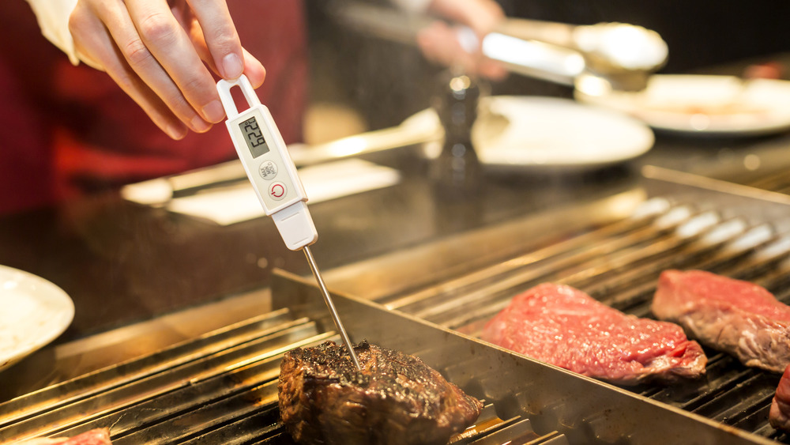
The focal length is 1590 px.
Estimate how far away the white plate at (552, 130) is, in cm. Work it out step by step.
Edge pixels: (472, 136), (655, 136)
Real size ≈ 17.9 cm
Apparent size = 655 - 472 = 183 px
Distance = focal length × real size / apparent size = 1590 × 17.9 / 183 = 155.5 cm
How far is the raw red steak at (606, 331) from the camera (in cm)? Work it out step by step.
Edge pixels: (507, 305), (702, 375)
Real size ≈ 13.4 cm
Apparent size = √((702 - 507)² + (375 - 305)²) = 207 px
Distance = focal length × real size / apparent size = 1590 × 13.4 / 207 = 102.9 cm
